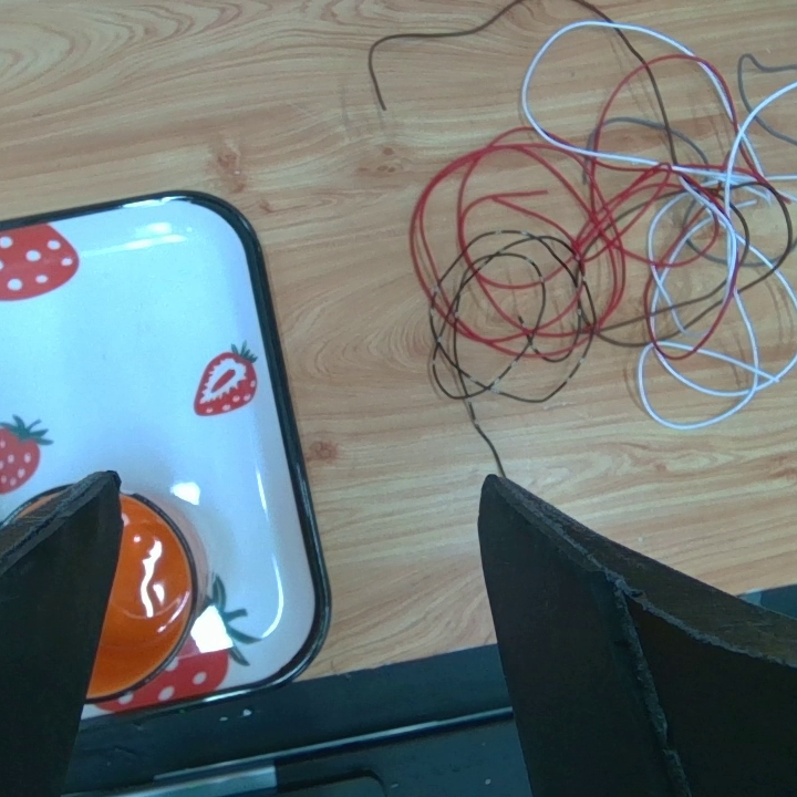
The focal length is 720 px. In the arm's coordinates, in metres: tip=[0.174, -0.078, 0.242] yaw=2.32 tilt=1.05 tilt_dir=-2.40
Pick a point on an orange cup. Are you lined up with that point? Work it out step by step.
Orange cup: at (157, 585)
Spot straight below the gripper: (292, 517)
Error right in the picture ≈ -0.062 m
Error up in the picture ≈ -0.033 m
Picture right, in the arm's axes = (cos(yaw), sin(yaw)) = (cos(2.32), sin(2.32)) = (-0.681, 0.732)
Picture up, in the arm's axes = (-sin(yaw), cos(yaw)) = (-0.732, -0.681)
Move = error right · picture right + error up · picture up = -0.062 · (-0.681, 0.732) + (-0.033) · (-0.732, -0.681) = (0.066, -0.023) m
Target = tip + move = (0.174, -0.078) + (0.066, -0.023) = (0.240, -0.101) m
Distance to move = √(0.066² + (-0.023)²) = 0.070 m
Lined up (within 0.02 m)? 0.070 ≥ 0.02, so no
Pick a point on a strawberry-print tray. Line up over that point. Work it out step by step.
Strawberry-print tray: at (54, 341)
Spot straight below the gripper: (292, 517)
Error right in the picture ≈ -0.131 m
Error up in the picture ≈ 0.093 m
Picture right, in the arm's axes = (cos(yaw), sin(yaw)) = (cos(2.32), sin(2.32)) = (-0.681, 0.732)
Picture up, in the arm's axes = (-sin(yaw), cos(yaw)) = (-0.732, -0.681)
Move = error right · picture right + error up · picture up = -0.131 · (-0.681, 0.732) + 0.093 · (-0.732, -0.681) = (0.021, -0.159) m
Target = tip + move = (0.174, -0.078) + (0.021, -0.159) = (0.195, -0.237) m
Distance to move = √(0.021² + (-0.159)²) = 0.160 m
Lined up already (within 0.02 m)? 0.160 ≥ 0.02, so no
